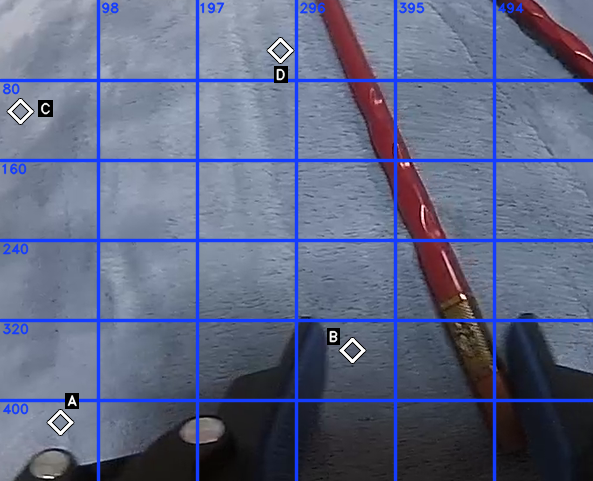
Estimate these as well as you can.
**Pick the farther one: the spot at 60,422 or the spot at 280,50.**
The spot at 280,50.

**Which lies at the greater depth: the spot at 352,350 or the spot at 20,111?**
The spot at 20,111.

